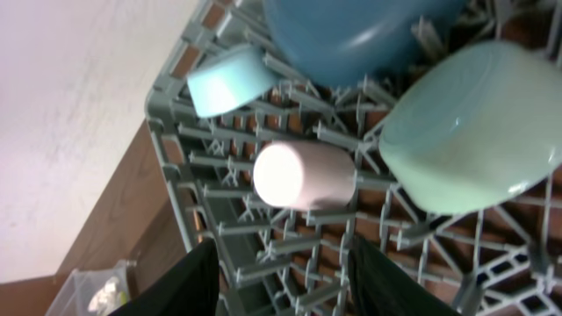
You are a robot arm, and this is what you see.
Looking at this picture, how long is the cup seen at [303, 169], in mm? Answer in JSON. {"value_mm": 100}
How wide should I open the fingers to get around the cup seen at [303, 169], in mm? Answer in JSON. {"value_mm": 61}
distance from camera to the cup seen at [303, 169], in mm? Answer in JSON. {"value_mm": 237}
